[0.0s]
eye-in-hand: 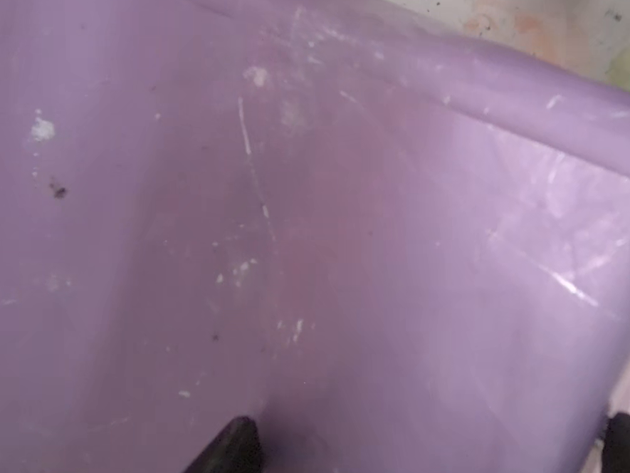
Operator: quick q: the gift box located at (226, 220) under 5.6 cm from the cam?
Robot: no
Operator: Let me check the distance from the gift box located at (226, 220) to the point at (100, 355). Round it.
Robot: 5 cm
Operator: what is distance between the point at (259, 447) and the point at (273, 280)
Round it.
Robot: 3 cm
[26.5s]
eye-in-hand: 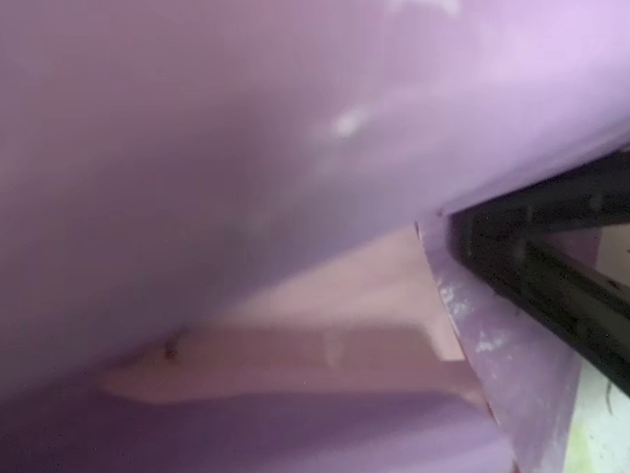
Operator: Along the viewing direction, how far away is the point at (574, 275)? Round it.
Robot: 10 cm
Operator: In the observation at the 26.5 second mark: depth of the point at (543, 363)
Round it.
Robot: 11 cm
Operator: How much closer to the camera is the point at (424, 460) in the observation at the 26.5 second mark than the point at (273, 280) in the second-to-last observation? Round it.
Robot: 2 cm
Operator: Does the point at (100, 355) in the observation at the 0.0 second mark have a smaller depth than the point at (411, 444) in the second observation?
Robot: no
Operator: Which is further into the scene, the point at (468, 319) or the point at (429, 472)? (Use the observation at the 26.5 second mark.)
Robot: the point at (468, 319)
